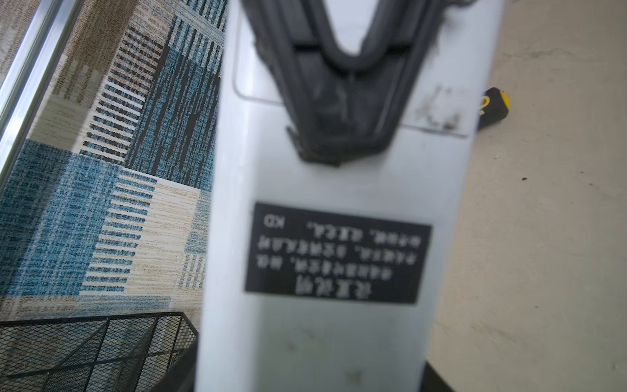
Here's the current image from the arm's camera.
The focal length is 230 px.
1. Depth of the spot at pixel (243, 86) from the viewer in cm? Leave out the unit.
3.9
2. Depth of the spot at pixel (33, 150) from the viewer in cm? Leave out the unit.
32.6
3. Please tell me the depth of the spot at pixel (60, 185) as seen from the camera. Report lengths in cm. Leave out the unit.
34.7
4. From this vantage point, how far off is the spot at pixel (499, 279) in cm? Leave out the unit.
19.2
5. Does the spot at pixel (102, 352) lie beyond 20 cm of the camera? Write 1 for yes and 0 for no.
1
6. How far off is the spot at pixel (73, 279) from whoever took this picture in cm? Leave out the unit.
35.9
7. What's the depth to the spot at pixel (36, 384) in cm? Leave out the unit.
33.0
